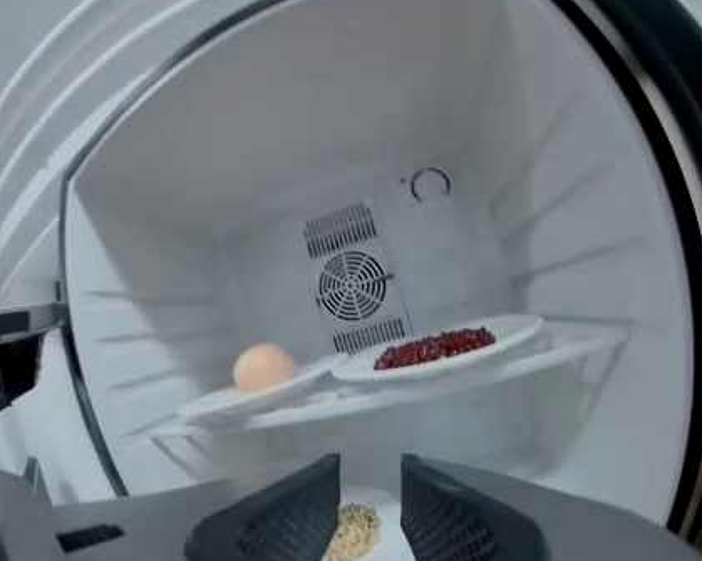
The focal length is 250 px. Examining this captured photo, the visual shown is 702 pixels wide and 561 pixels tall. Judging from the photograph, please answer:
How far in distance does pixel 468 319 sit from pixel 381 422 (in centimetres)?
16.7

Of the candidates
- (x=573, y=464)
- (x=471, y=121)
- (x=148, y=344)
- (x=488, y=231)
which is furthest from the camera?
(x=488, y=231)

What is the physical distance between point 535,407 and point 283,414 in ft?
0.879

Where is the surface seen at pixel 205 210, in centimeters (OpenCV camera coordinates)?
(-17.4, -8.9, 28.9)

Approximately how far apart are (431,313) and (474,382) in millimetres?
176

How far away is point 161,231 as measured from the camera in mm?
259

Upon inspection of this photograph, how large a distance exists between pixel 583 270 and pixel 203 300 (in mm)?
369

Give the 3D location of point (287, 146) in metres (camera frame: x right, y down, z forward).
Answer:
(-0.064, -0.135, 0.245)

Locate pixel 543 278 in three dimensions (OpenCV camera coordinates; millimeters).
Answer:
(157, -7, 177)

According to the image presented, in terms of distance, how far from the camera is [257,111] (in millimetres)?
194

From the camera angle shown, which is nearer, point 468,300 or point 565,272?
point 565,272

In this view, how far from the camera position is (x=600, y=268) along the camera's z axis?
0.109 m

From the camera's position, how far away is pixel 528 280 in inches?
8.00

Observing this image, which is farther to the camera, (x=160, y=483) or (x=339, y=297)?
(x=339, y=297)

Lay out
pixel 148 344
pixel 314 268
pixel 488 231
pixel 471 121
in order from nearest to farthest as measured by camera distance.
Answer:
pixel 148 344
pixel 471 121
pixel 488 231
pixel 314 268

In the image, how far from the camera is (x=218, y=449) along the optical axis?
22.2 cm

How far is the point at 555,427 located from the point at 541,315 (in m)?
0.113

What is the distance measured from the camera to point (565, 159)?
0.395 ft

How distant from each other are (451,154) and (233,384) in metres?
0.385

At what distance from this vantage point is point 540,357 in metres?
0.101

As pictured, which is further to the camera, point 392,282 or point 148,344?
point 392,282

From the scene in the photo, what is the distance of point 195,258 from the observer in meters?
0.300

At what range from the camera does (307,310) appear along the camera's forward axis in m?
0.317
